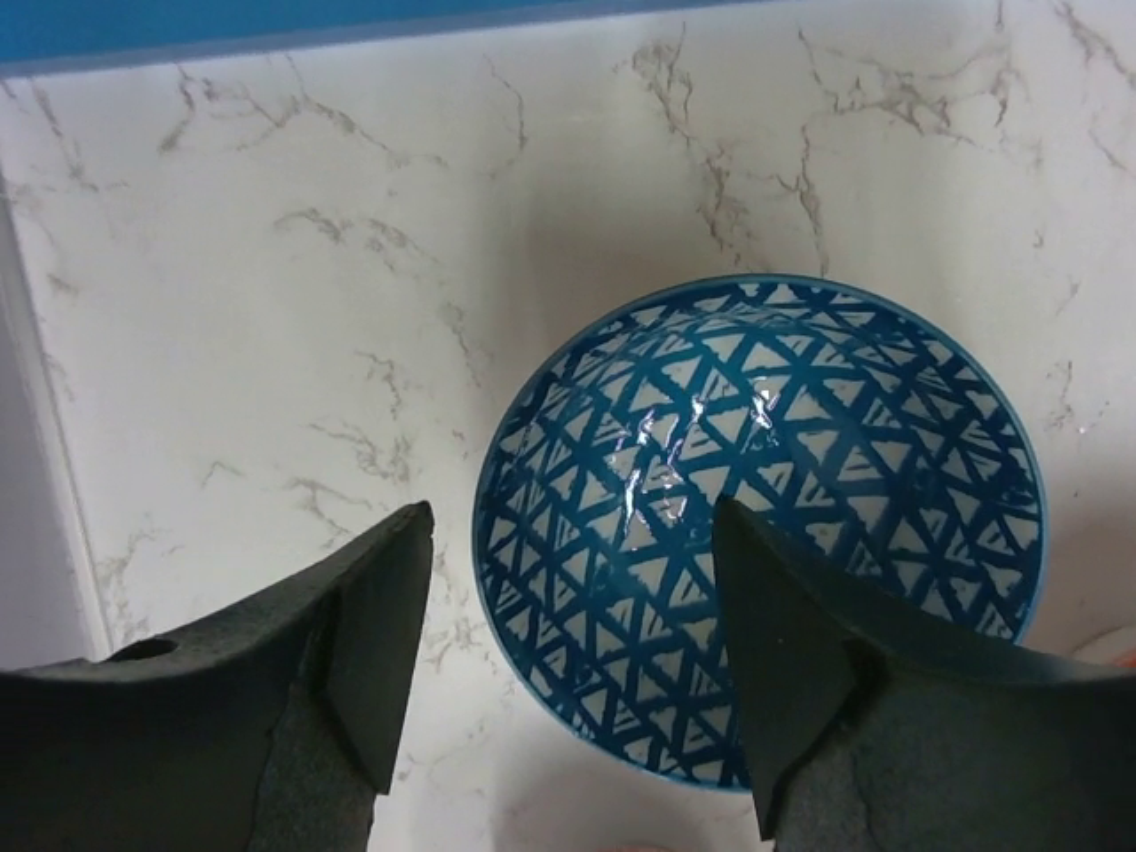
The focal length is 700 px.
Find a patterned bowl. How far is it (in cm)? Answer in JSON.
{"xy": [803, 398], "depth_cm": 17.7}
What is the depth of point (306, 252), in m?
0.200
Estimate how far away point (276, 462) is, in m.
0.218
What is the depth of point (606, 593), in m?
0.188
